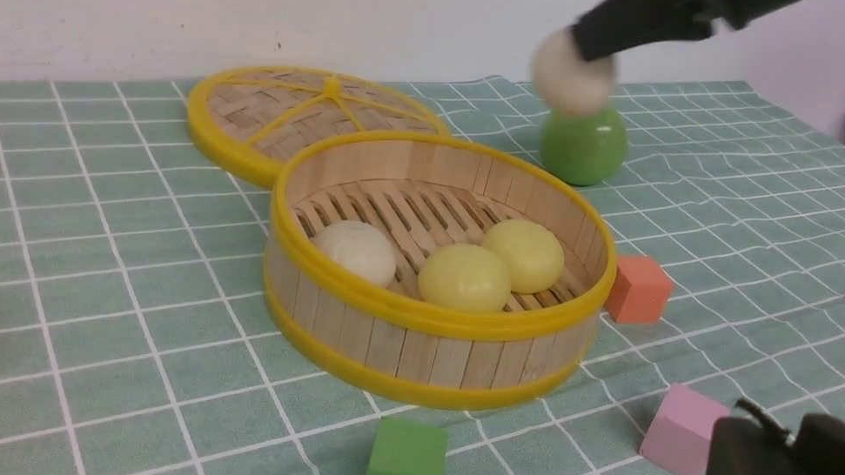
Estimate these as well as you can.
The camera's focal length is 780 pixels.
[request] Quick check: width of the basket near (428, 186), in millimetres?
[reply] The real-world width of the basket near (428, 186) is close to 196 mm.
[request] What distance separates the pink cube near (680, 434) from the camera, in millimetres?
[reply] From the lens, the pink cube near (680, 434) is about 427 mm away.
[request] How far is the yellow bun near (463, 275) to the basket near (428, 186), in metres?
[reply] From the yellow bun near (463, 275) to the basket near (428, 186) it is 0.169 m.
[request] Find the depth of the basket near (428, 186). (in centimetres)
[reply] The camera is separated from the basket near (428, 186) by 60.3 cm.
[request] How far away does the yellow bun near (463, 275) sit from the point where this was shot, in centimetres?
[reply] The yellow bun near (463, 275) appears at a camera distance of 45.1 cm.
